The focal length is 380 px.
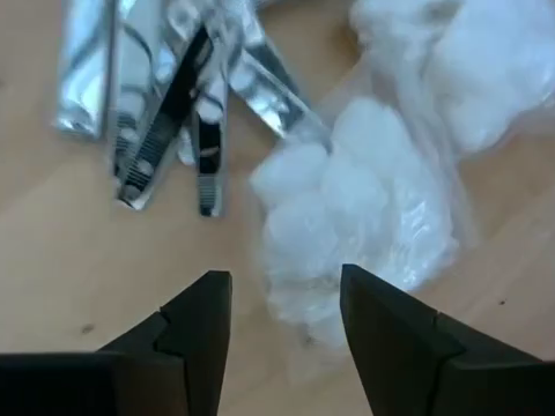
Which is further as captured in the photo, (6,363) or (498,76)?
(498,76)

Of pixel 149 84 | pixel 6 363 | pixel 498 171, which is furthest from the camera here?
pixel 498 171

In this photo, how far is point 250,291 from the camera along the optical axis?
0.154m

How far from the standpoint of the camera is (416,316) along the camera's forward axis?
0.246 ft

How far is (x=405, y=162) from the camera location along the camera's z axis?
14.5cm

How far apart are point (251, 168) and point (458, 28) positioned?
0.302 ft

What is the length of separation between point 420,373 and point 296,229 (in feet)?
0.255

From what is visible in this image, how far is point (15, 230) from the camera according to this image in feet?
0.442

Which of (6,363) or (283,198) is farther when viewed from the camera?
(283,198)

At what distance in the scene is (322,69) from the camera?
16.0 cm

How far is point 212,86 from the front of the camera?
141 millimetres

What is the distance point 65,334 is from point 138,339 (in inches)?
4.02

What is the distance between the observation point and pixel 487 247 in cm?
17.7

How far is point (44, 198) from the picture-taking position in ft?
0.449

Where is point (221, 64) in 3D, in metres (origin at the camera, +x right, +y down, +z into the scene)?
(-0.022, -0.055, 0.141)

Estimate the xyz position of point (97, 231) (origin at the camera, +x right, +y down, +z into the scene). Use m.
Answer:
(-0.070, 0.009, 0.141)

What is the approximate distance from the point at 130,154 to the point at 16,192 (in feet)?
0.150
